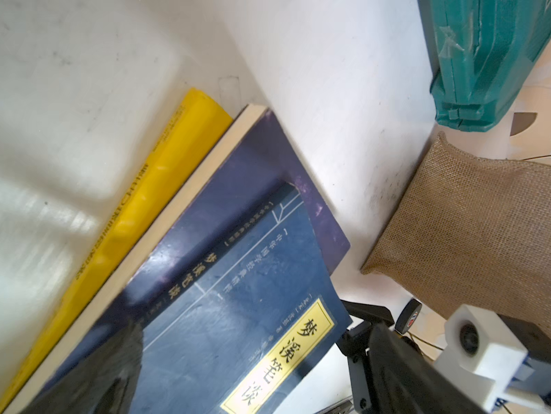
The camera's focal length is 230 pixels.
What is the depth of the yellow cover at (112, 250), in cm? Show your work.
True span ≈ 15.4 cm
Edges: (14, 397), (213, 101)
Span in the image = √((213 - 14)² + (397 - 101)²) = 357 px
Depth = focal length · true span / span in the image = 230 · 15.4 / 357 = 9.9 cm
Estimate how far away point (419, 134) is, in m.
0.265
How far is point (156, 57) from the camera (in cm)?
9.5
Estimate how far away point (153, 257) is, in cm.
9.6
